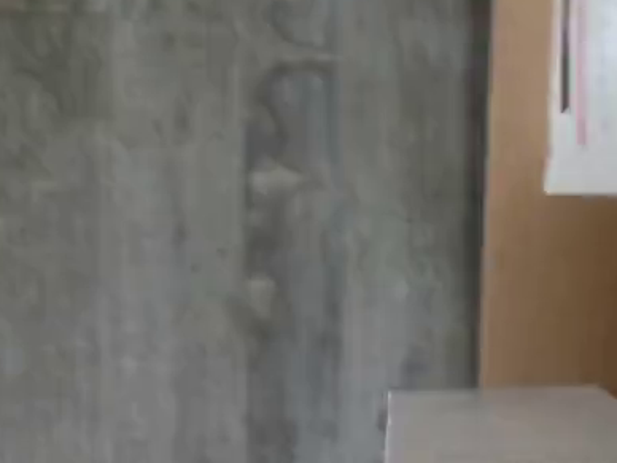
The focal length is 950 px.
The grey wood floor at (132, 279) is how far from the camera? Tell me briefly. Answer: It's about 40.8 centimeters away.
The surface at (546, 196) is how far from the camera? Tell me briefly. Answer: It's about 33.3 centimeters away.
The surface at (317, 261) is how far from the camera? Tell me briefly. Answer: It's about 40.7 centimeters away.
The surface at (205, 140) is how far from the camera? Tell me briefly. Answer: It's about 40.5 centimeters away.
